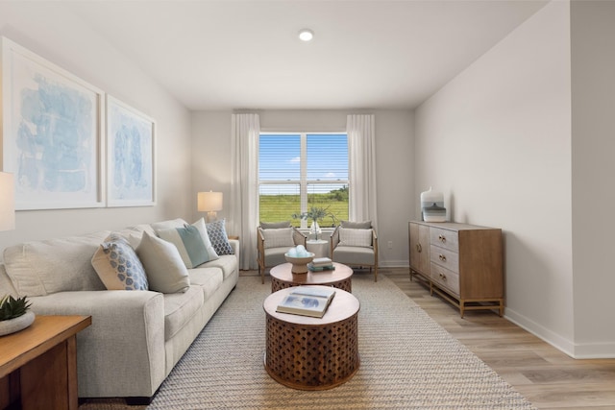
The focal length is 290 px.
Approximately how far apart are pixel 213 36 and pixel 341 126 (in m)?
2.65

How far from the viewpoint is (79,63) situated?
2.31 metres

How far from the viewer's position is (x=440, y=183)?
401cm

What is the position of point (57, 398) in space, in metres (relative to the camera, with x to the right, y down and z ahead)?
(-1.20, 0.93, 1.37)

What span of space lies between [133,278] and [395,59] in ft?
10.4

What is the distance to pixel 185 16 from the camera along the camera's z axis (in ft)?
7.69

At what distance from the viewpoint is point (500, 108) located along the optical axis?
2775mm

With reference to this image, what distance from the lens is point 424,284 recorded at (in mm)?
3785

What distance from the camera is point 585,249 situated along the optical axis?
2.04 metres

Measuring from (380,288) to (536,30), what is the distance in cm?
298

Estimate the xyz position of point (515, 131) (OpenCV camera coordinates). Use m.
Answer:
(1.89, -0.67, 2.59)

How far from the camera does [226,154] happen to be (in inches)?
188

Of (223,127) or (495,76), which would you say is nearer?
(495,76)

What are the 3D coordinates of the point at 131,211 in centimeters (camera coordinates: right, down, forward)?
(-189, 7, 306)

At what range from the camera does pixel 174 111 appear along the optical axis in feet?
13.6

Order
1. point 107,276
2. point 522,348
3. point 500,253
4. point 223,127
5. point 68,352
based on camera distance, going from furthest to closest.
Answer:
point 223,127 → point 500,253 → point 522,348 → point 107,276 → point 68,352

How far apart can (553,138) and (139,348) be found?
314cm

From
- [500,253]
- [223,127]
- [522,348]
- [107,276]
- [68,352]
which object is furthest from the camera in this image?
[223,127]

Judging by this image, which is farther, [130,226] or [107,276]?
[130,226]

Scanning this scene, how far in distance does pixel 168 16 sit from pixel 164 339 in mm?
2450

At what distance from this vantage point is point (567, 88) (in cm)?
208

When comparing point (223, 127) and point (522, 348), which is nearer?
point (522, 348)

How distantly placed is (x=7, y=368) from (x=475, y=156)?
3.86 metres
